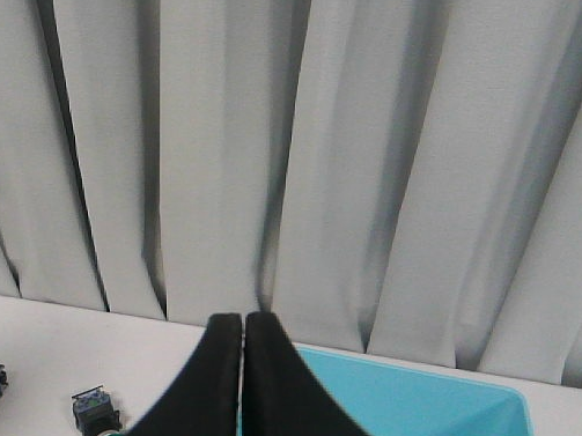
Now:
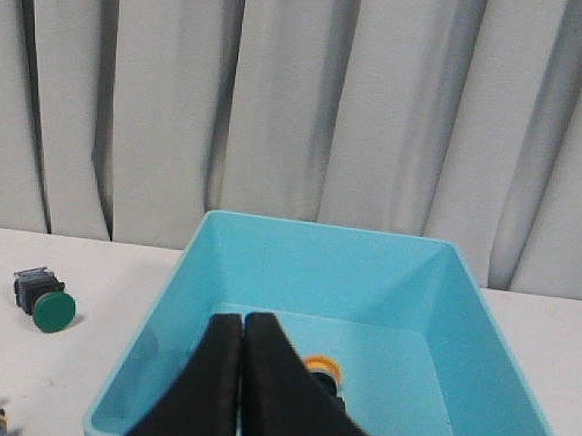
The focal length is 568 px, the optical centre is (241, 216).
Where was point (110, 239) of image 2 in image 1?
[165, 320]
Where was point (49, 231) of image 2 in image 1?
[107, 310]
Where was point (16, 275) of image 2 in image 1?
[74, 399]
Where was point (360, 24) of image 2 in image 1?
[424, 143]
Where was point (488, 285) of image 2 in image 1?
[562, 381]
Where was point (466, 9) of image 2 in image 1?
[554, 119]
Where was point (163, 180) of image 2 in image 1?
[214, 277]
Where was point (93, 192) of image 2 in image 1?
[145, 282]
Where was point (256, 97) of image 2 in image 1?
[308, 211]
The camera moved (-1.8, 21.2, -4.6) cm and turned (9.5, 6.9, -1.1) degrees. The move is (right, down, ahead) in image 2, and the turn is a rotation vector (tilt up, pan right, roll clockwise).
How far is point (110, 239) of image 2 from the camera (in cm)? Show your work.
Same point in image 1: (165, 320)
Lens distortion: small
With the camera's turn undone = (165, 320) rotated by (-9.5, -6.9, 1.1) degrees = (85, 423)
Disparity in y = 423 - 239 = 184 px
Pixels from centre = 423 - 216 = 207 px
Depth = (focal length × move down - pixels from centre × move ahead) / disparity = (568 × 21.2 - 207 × (-4.6)) / 184 = (12041.6 - (-952.2)) / 184 = 12993.8 / 184 = 70.6 cm
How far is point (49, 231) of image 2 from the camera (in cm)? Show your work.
Same point in image 1: (107, 310)
Lens distortion: small
With the camera's turn undone = (107, 310) rotated by (-9.5, -6.9, 1.1) degrees = (22, 413)
Disparity in y = 413 - 231 = 182 px
Pixels from centre = 413 - 216 = 197 px
Depth = (focal length × move down - pixels from centre × move ahead) / disparity = (568 × 21.2 - 197 × (-4.6)) / 182 = (12041.6 - (-906.2)) / 182 = 12947.8 / 182 = 71.1 cm
